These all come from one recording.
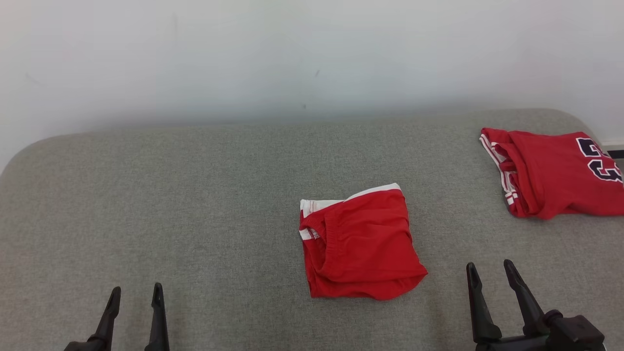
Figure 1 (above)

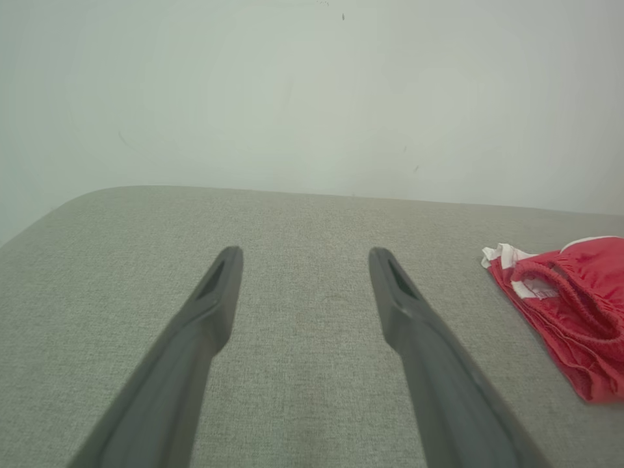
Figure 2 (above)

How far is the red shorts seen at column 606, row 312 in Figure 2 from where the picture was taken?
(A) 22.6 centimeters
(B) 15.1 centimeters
(A) 22.6 centimeters
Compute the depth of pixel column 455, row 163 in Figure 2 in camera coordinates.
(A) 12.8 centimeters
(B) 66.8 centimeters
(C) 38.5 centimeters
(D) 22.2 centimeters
(B) 66.8 centimeters
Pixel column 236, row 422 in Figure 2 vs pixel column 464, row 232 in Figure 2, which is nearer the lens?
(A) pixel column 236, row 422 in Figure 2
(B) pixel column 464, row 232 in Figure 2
(A) pixel column 236, row 422 in Figure 2
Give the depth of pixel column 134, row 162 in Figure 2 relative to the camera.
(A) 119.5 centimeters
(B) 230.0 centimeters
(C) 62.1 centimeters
(C) 62.1 centimeters
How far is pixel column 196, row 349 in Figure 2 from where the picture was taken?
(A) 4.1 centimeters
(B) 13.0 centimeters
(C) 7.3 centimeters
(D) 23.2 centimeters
(C) 7.3 centimeters
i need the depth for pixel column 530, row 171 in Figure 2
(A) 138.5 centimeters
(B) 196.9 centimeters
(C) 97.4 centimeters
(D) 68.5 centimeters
(D) 68.5 centimeters
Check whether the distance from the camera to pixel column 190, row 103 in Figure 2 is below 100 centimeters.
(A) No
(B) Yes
(B) Yes
